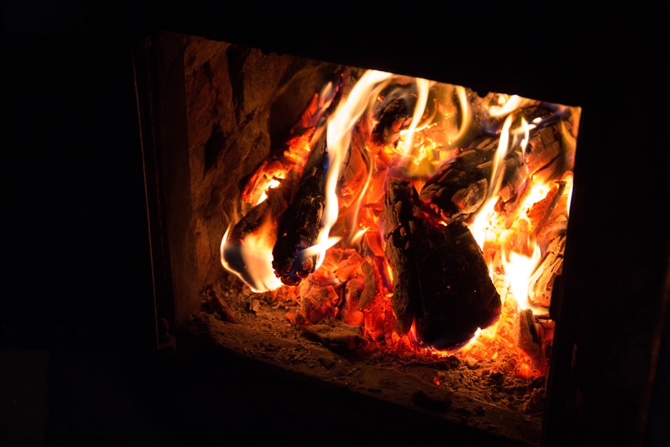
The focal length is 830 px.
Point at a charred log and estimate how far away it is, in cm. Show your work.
Location: (436, 274)
Endpoints: (390, 180), (468, 340)
Apparent size = √((468 - 390)² + (340 - 180)²) = 178 px
Physical size ≈ 17.0 cm
Depth = focal length × physical size / apparent size = 830 × 17.0 / 178 = 79.3 cm
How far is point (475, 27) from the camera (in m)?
0.628
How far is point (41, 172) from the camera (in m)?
0.774
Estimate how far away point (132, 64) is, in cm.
71.8
